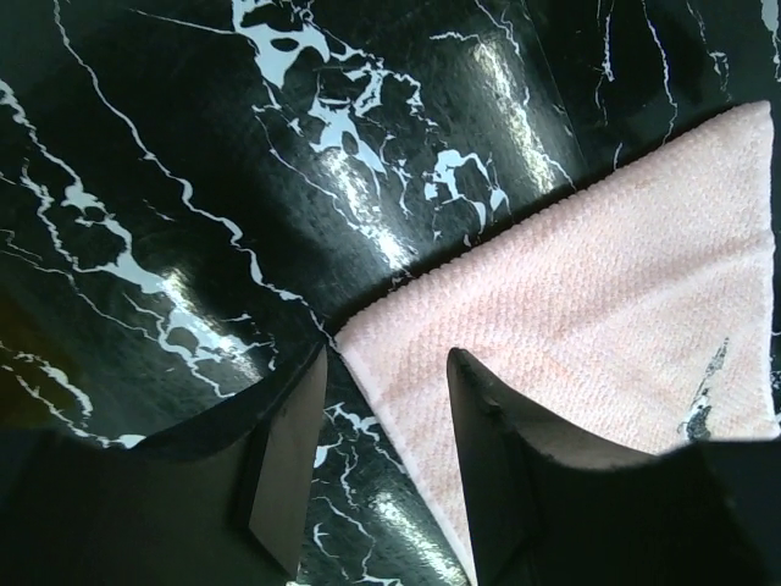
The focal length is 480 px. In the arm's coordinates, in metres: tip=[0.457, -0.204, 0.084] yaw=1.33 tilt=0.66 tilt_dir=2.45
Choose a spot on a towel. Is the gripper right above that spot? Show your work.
Towel: pixel (619, 308)
Spot straight below the gripper: (337, 298)
Error right in the picture ≈ 0.155 m
Error up in the picture ≈ -0.016 m
Picture right, in the arm's axes = (cos(yaw), sin(yaw)) = (cos(1.33), sin(1.33)) = (0.238, 0.971)
Picture up, in the arm's axes = (-sin(yaw), cos(yaw)) = (-0.971, 0.238)
Move = error right × picture right + error up × picture up = 0.155 × (0.238, 0.971) + (-0.016) × (-0.971, 0.238) = (0.052, 0.147) m
Target = tip + move = (0.457, -0.204) + (0.052, 0.147) = (0.509, -0.057) m
Distance to move = √(0.052² + 0.147²) = 0.156 m
Lined up (within 0.02 m)? 0.156 ≥ 0.02, so no
